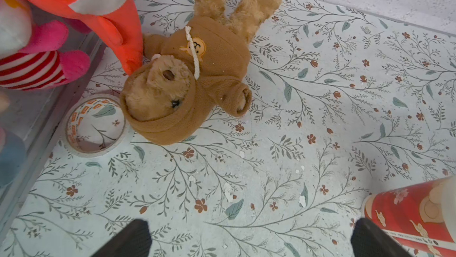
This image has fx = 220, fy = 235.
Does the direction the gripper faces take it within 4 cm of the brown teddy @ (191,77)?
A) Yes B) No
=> B
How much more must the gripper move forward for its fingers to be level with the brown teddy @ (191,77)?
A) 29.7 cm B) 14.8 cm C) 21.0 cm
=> C
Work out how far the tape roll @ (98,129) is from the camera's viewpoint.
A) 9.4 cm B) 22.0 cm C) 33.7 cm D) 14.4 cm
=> C
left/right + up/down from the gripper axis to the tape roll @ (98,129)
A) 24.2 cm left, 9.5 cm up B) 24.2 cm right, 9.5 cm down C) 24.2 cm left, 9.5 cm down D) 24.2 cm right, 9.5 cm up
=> C
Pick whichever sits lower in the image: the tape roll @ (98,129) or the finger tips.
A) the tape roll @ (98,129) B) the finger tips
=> B
